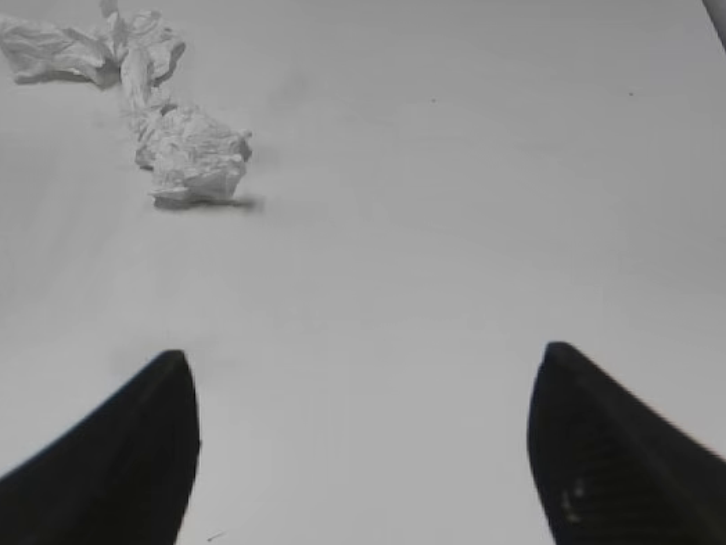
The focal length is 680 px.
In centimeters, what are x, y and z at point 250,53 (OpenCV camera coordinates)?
(-8.7, -16.9, 52.4)

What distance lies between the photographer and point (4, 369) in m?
0.361

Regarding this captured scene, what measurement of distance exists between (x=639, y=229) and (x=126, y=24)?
15.86 inches

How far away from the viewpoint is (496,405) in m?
0.347

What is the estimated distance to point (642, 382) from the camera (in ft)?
1.159

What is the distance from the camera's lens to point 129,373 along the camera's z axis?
0.358 metres

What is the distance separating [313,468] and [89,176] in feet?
0.806

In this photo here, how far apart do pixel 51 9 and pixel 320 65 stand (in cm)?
23.2

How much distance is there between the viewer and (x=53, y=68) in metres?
0.482

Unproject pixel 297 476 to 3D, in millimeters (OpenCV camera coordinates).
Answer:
(-31, 97, 327)

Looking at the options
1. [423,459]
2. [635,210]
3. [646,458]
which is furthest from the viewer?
[635,210]

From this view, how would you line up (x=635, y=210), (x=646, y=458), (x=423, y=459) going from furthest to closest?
(x=635, y=210) → (x=423, y=459) → (x=646, y=458)

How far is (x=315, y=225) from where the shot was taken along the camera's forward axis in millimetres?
420

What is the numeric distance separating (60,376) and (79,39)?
242mm

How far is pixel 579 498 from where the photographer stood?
0.328 ft

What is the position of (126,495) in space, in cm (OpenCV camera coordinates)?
(-3.0, 2.9, 8.9)

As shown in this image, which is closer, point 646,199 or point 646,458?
point 646,458

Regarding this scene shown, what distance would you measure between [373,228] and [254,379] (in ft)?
0.396

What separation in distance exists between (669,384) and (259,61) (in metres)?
0.363

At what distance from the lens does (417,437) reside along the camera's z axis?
0.338 metres

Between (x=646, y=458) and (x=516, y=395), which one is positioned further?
(x=516, y=395)

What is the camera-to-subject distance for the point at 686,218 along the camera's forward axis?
1.378 feet
